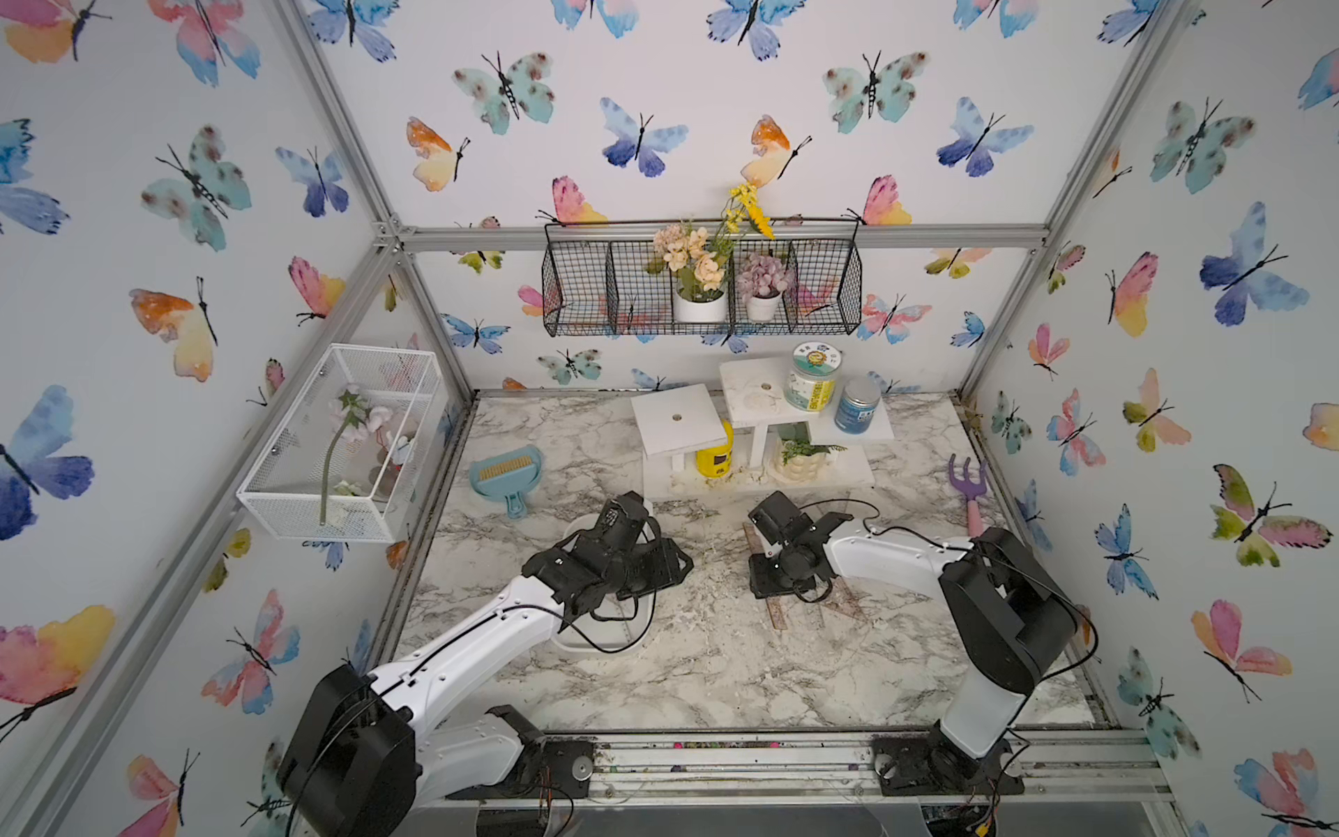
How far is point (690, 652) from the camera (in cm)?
86.5
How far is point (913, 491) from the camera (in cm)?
106.8
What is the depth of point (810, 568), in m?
0.683
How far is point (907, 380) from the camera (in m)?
1.242
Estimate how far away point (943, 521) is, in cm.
102.3
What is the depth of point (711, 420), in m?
0.972
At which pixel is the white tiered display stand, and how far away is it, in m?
(749, 441), 1.030 m
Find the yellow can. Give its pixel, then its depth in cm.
(714, 462), 102.1 cm
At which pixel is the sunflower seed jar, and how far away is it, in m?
(811, 388), 0.846 m
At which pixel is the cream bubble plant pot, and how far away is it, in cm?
(800, 461), 100.2 cm
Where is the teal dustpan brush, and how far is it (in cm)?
(507, 475), 107.1 cm
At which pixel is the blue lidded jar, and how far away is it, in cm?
(859, 397), 89.4 cm
